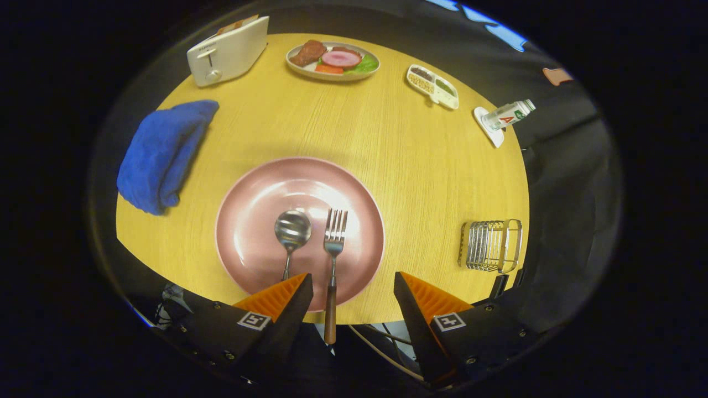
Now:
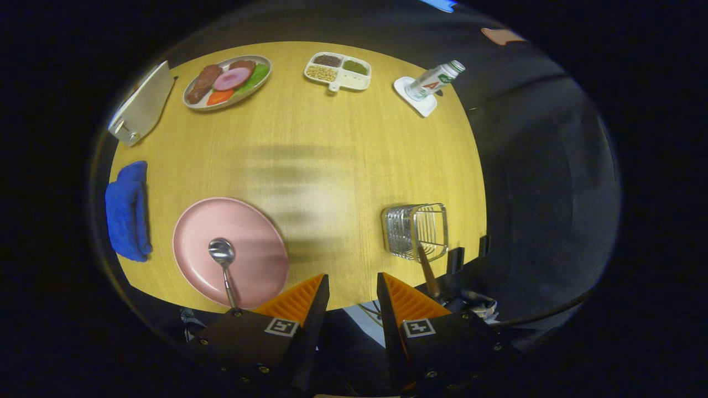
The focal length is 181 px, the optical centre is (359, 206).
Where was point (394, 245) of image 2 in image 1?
[473, 257]
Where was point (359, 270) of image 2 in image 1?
[434, 278]
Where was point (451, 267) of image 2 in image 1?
[495, 291]
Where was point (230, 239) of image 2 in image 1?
[312, 215]
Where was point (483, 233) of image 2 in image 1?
[521, 266]
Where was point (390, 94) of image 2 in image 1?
[471, 120]
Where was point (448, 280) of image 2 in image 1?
hidden
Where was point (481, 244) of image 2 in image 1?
[517, 276]
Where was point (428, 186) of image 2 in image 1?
[495, 210]
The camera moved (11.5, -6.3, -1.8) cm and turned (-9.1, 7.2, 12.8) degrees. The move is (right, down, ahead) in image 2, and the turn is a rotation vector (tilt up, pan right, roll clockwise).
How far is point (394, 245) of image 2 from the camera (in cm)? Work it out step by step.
In image 1: (473, 257)
Lens distortion: too large to triangulate
Depth by eye ≈ 31.4 cm
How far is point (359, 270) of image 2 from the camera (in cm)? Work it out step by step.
In image 1: (434, 278)
Lens distortion: too large to triangulate
Depth by eye ≈ 32.4 cm
